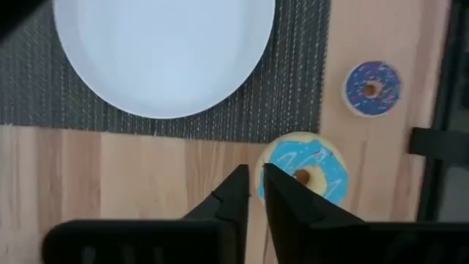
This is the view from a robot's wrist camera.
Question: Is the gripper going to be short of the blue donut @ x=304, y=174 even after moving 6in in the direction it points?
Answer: No

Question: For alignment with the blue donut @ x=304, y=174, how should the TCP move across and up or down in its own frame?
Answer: Shift 0.049m to the right and 0.049m down.

